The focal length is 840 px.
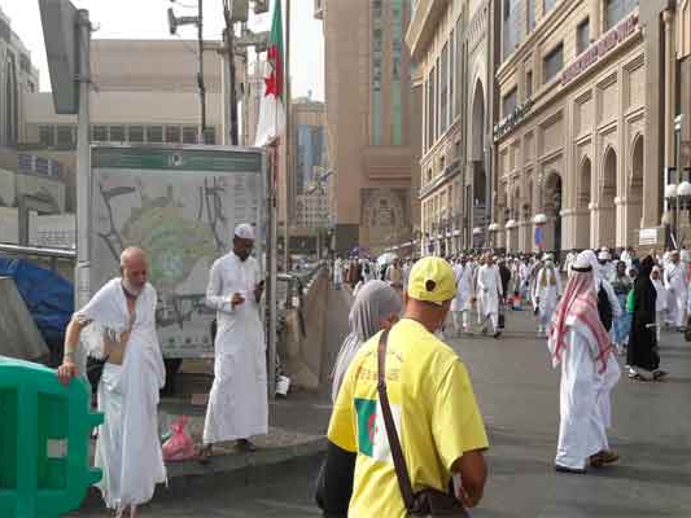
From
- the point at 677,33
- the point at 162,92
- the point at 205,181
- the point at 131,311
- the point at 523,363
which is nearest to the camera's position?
the point at 131,311

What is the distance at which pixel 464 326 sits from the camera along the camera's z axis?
64.1ft

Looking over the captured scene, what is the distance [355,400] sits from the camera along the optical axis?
2645 millimetres

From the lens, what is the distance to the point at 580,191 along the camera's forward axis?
3470 cm

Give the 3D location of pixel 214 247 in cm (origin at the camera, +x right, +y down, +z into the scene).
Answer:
(-138, -12, 893)

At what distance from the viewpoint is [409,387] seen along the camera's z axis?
241 centimetres

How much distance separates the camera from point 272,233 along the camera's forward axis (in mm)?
8987

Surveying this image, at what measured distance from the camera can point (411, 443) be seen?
2399 mm

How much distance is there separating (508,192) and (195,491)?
147 feet

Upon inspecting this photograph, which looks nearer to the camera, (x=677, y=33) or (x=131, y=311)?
(x=131, y=311)

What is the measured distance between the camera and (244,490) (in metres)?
6.08

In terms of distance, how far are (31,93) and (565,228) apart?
131ft

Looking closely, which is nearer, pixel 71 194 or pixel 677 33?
pixel 677 33

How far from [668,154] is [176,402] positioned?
2041 cm

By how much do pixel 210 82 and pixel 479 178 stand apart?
25.5 m

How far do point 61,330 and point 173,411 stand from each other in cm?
267

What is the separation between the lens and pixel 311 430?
24.3 ft

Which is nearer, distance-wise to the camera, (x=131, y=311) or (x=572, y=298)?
(x=131, y=311)

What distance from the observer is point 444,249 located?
244 ft

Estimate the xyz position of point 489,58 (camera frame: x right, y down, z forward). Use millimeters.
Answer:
(9387, -13067, 54633)

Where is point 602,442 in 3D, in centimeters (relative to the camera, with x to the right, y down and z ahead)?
(204, 146, 662)

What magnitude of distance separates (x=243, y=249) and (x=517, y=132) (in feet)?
136

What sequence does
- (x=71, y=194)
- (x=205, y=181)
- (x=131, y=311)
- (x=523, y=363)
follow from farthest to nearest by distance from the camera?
(x=71, y=194), (x=523, y=363), (x=205, y=181), (x=131, y=311)
